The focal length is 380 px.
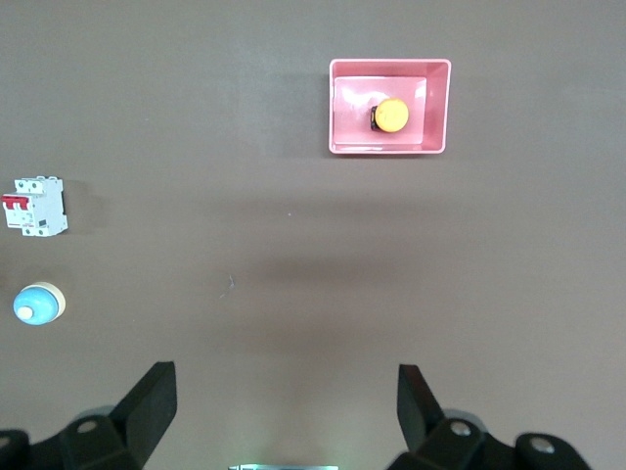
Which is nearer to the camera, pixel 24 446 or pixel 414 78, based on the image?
pixel 24 446

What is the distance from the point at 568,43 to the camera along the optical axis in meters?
0.50

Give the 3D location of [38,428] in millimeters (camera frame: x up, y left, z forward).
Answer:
(-332, 480, 651)

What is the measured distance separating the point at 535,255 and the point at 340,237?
303 mm

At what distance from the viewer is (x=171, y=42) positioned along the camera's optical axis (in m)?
0.50

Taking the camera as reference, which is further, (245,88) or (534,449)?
(245,88)

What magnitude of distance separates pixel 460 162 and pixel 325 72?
22.8 cm

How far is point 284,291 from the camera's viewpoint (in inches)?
23.23

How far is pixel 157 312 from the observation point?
0.60 meters

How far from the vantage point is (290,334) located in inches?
23.98

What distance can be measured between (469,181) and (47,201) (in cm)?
59.3

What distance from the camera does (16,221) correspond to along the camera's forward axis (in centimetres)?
49.1

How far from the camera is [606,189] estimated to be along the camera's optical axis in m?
0.56

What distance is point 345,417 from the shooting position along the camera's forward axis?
65.0cm

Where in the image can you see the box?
[341,147]

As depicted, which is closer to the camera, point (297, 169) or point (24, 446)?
point (24, 446)

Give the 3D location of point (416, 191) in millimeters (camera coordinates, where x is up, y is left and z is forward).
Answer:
(66, -147, 553)

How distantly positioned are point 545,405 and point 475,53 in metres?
0.59

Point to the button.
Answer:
[391,115]
